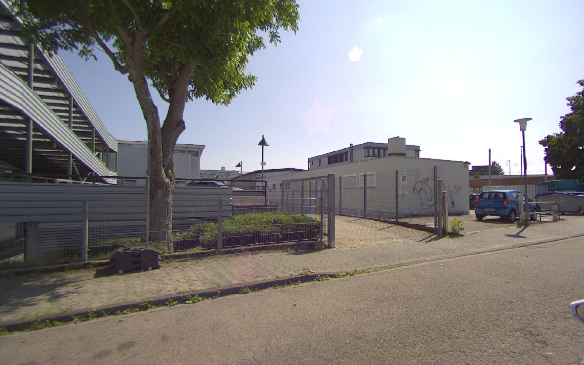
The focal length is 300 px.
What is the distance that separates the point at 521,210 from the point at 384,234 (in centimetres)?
768

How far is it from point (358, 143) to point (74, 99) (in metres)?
51.3

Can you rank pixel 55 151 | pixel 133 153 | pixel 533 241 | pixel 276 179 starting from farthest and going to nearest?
pixel 133 153
pixel 276 179
pixel 55 151
pixel 533 241

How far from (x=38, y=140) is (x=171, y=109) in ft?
35.8

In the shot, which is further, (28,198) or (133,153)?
(133,153)

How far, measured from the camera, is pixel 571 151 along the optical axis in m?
27.2

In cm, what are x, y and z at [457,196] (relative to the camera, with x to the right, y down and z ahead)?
(1062, 70, 1948)

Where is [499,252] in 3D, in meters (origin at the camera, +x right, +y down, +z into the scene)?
(4.98, 1.58, 7.25)

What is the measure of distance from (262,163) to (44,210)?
36.0ft

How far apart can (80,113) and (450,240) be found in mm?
22479

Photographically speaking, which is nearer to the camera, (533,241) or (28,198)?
(28,198)

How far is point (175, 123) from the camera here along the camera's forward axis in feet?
27.2

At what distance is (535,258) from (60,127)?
19.9 metres

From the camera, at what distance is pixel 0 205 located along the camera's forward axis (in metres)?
8.29

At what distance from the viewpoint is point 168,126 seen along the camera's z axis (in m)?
8.20

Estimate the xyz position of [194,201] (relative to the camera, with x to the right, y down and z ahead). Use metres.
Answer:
(-3.63, 0.60, 10.87)

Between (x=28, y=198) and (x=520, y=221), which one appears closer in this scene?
(x=28, y=198)

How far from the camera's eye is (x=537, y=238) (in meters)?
9.62

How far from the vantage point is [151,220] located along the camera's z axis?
7.84 metres

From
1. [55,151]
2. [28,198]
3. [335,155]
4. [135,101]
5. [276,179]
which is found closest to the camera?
[135,101]

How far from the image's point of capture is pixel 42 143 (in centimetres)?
1447

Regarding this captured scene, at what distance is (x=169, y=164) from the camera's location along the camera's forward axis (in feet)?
27.4

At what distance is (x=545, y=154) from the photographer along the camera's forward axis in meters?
29.9
